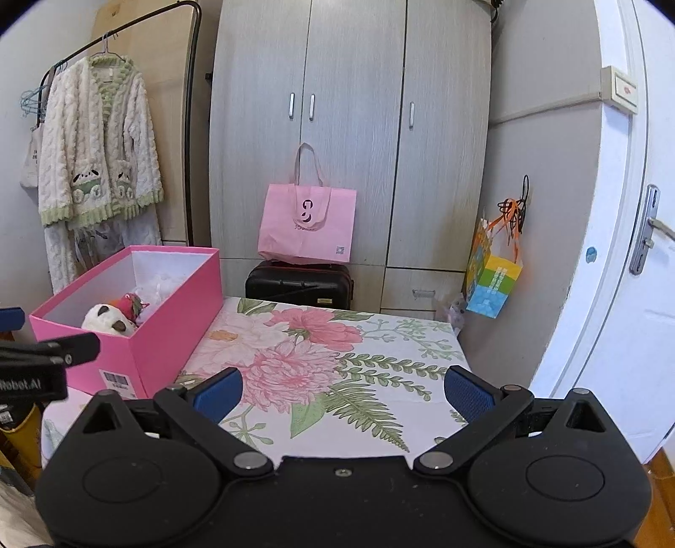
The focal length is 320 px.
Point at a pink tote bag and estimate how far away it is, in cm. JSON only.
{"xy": [308, 223], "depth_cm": 102.6}
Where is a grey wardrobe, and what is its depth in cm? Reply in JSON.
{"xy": [317, 73], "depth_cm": 89.4}
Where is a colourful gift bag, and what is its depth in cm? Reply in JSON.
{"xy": [493, 275], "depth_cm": 78.8}
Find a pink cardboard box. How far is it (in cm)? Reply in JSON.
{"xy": [146, 360], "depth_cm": 29.6}
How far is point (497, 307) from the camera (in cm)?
83.8
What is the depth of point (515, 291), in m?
0.81
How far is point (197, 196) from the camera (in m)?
1.26
